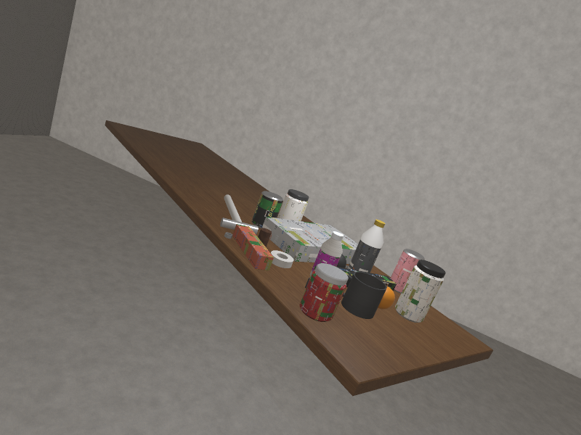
> Distance, the hammer at (234, 217) to the jar at (420, 291)? Measure in inches. Answer in a sentence.
The jar at (420, 291) lies at a distance from the hammer at (234, 217) of about 23.0 inches.
> Distance, the box at (253, 247) to the surface at (142, 270)? Measure in inches. Answer in a sentence.
The surface at (142, 270) lies at a distance from the box at (253, 247) of about 61.8 inches.
> Distance, the surface at (253, 274) to the surface at (414, 254)? Measure in inches. Answer in a sentence.
The surface at (414, 254) lies at a distance from the surface at (253, 274) of about 19.8 inches.
> Distance, the surface at (51, 272) to the surface at (287, 242)? Measure in inches. Answer in a sentence.
The surface at (287, 242) lies at a distance from the surface at (51, 272) of about 58.7 inches.
> Distance, the surface at (349, 272) to the surface at (298, 197)? Measure in inches. Answer in a sentence.
The surface at (298, 197) lies at a distance from the surface at (349, 272) of about 14.1 inches.
> camera to the hammer at (234, 217) distance pls
Measure in inches. Answer in a sentence.
Looking through the camera, the hammer at (234, 217) is about 49.6 inches away.
> From where this photo was taken, how far away is the jar at (420, 291)? Measure in inches. Answer in a sentence.
The estimated depth of the jar at (420, 291) from the camera is 40.0 inches.
